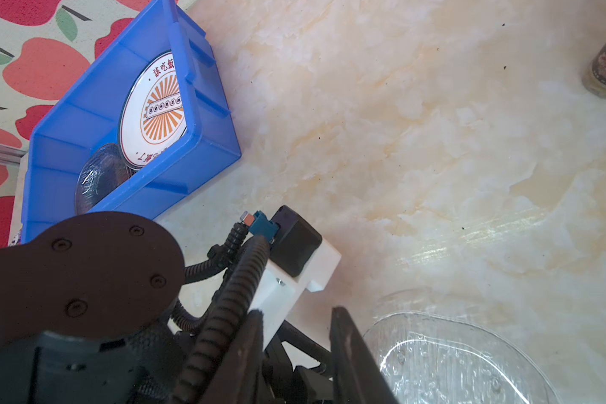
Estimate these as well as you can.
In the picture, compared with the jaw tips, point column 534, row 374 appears lower.
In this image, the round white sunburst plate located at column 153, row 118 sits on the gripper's left.
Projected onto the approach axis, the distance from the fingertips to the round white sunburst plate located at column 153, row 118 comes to 36.5 centimeters.
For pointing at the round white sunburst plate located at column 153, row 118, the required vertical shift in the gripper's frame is down.
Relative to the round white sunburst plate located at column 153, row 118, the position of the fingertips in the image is lower.
